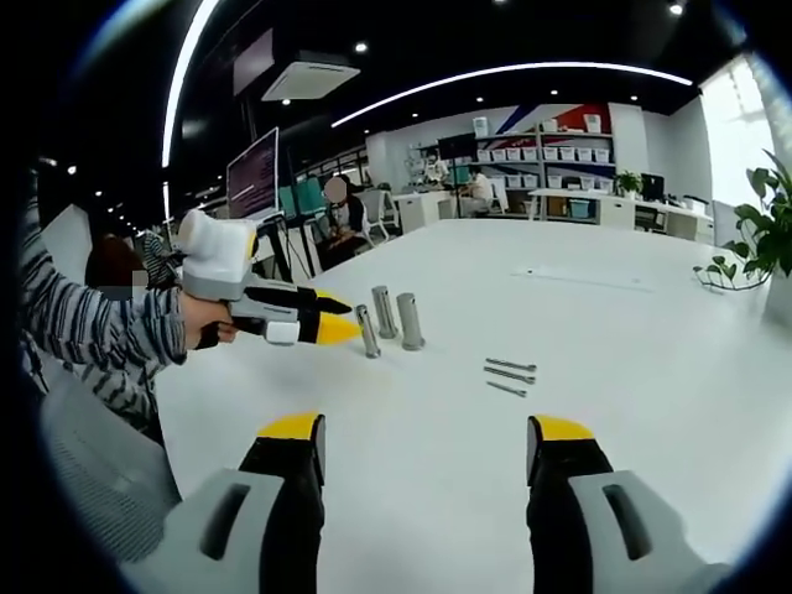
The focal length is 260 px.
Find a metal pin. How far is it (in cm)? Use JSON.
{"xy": [389, 331], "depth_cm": 32.7}
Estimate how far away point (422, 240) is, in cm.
80.0
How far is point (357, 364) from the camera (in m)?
0.29
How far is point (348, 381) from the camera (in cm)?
26.2
